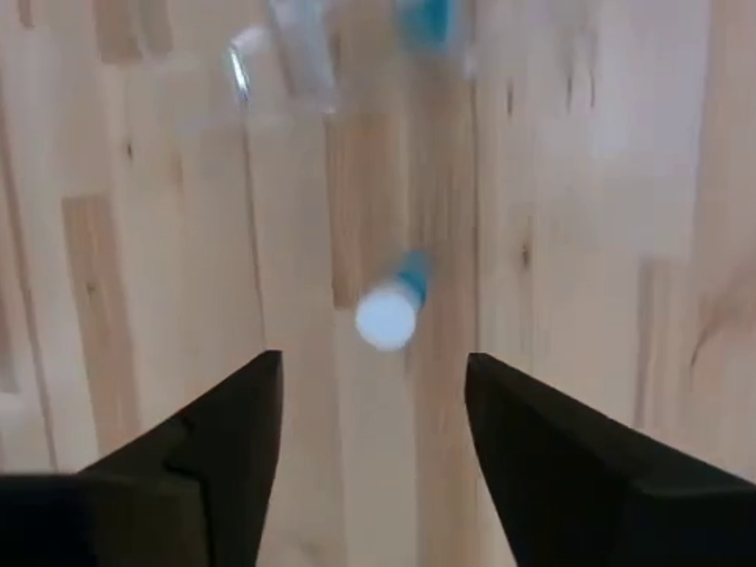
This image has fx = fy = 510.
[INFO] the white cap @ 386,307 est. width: 0.022 meters
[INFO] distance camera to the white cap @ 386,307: 0.190 meters
